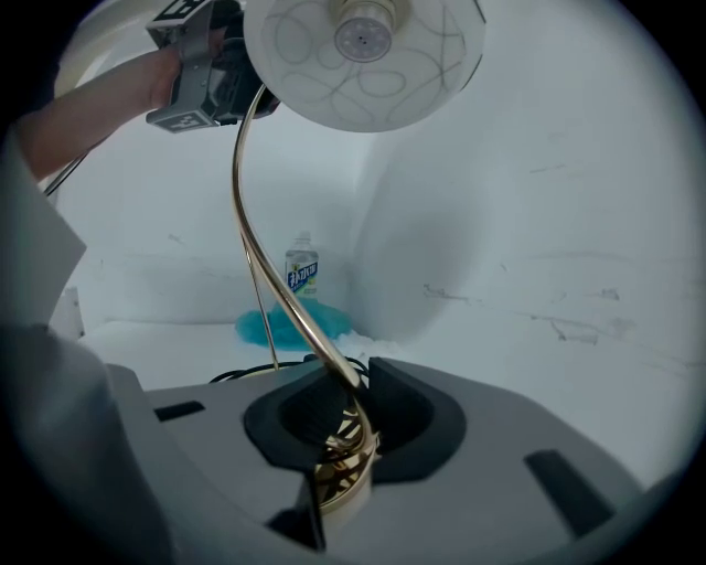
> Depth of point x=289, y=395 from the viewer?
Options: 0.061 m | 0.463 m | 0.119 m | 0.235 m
0.061 m
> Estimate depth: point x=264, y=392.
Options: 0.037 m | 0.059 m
0.059 m
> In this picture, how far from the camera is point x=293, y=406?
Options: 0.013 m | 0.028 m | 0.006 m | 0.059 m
0.059 m
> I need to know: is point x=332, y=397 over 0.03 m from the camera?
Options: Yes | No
Yes
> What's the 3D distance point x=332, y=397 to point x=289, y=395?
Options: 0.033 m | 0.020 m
0.033 m
